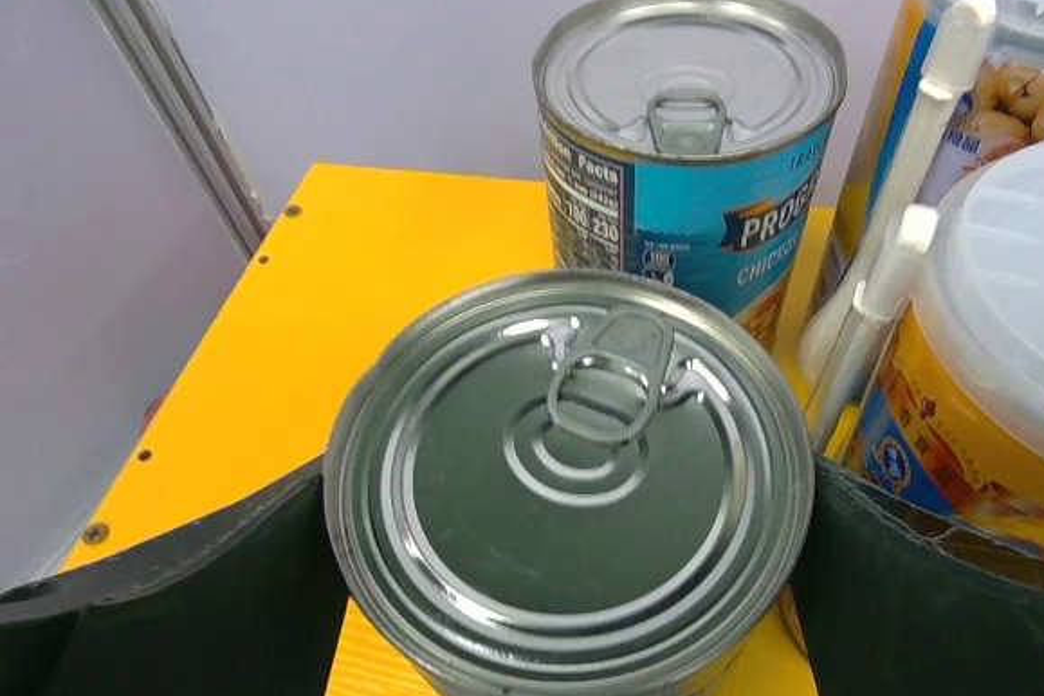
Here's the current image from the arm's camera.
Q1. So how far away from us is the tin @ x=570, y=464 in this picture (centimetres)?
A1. 11.8 cm

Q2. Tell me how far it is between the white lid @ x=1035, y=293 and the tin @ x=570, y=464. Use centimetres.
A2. 7.3 cm

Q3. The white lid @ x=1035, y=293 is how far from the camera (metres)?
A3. 0.098 m

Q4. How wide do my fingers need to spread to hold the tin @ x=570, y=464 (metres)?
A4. 0.079 m

